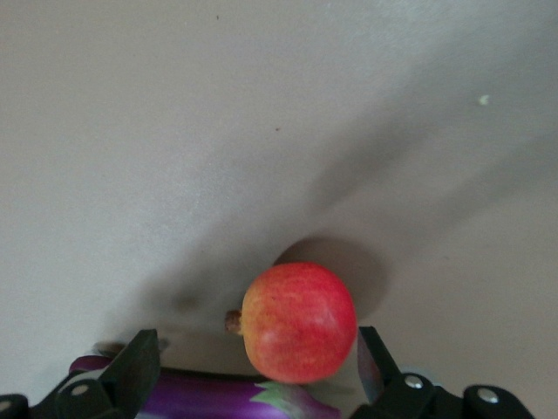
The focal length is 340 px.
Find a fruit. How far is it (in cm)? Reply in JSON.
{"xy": [298, 323], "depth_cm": 19.6}
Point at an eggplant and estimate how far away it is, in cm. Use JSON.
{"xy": [200, 398], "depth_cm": 28.3}
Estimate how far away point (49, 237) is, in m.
0.289
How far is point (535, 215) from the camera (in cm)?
20.5
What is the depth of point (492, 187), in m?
0.205
